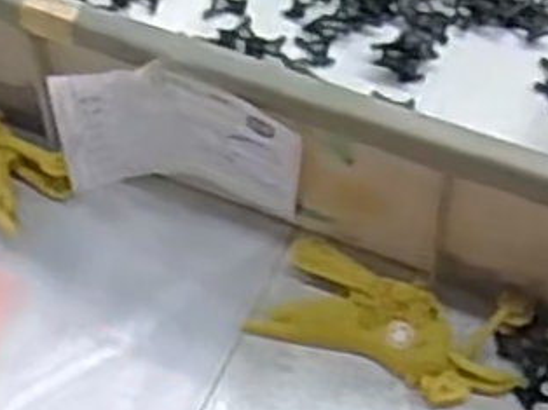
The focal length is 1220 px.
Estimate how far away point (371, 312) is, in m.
0.480
